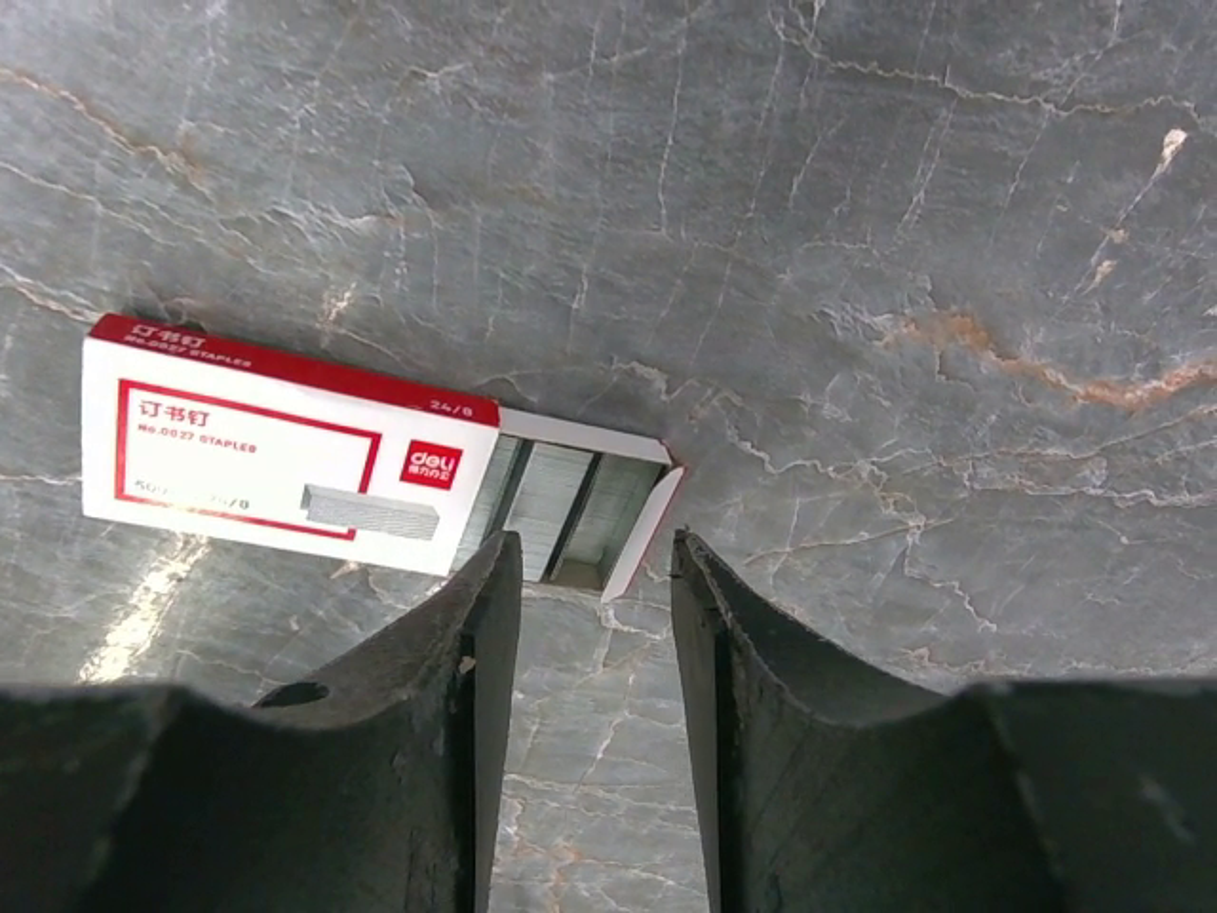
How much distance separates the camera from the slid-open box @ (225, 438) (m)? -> 0.130 m
